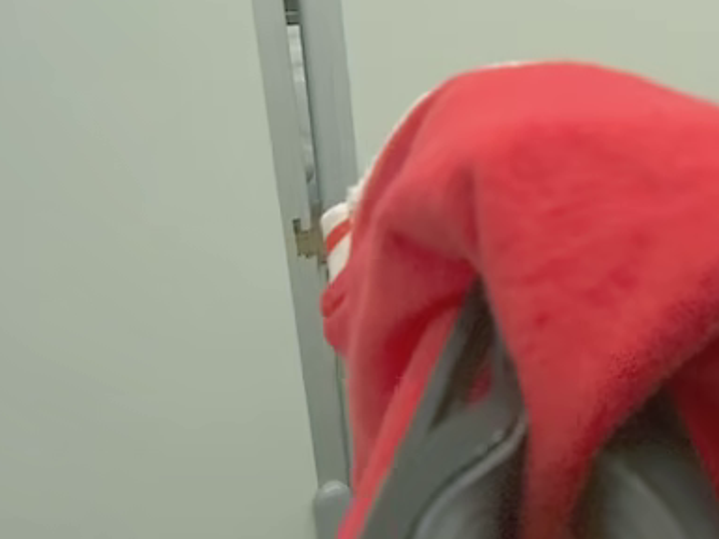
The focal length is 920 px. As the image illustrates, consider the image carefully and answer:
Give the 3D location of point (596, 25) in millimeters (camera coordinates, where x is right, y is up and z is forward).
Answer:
(269, 278, 1007)

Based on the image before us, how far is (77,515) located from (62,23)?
386 mm

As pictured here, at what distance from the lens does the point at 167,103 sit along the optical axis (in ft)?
2.531

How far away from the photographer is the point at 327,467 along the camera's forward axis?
89.9cm

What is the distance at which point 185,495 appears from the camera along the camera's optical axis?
829mm

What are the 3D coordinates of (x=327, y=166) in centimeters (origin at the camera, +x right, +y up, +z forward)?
(-2.6, 9.4, 85.8)

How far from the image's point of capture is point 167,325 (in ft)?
2.619

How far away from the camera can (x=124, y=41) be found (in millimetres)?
747

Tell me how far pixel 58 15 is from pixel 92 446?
0.337 meters

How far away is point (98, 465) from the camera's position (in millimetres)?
785

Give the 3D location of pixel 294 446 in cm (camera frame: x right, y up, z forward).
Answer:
(-5.7, -16.6, 88.0)

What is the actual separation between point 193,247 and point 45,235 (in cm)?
11.6

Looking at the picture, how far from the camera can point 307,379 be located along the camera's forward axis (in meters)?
0.879

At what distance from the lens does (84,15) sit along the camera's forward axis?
2.394 ft

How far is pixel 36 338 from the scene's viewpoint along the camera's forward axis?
2.448 feet
